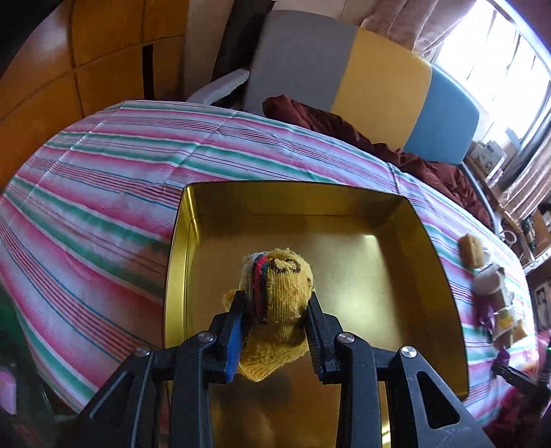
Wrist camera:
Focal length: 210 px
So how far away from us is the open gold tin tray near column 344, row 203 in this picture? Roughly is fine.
Approximately 0.25 m.
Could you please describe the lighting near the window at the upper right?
The window area is very bright and looks overexposed.
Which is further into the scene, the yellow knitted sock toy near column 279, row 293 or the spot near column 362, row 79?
The spot near column 362, row 79.
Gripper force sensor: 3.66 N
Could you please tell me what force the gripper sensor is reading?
3.66 N
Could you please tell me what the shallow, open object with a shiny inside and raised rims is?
An open tray or box
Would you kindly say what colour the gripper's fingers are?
The gripper's fingers are black.
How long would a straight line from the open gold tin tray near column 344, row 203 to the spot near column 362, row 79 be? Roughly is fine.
Approximately 0.76 m.
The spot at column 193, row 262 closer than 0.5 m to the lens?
Yes.
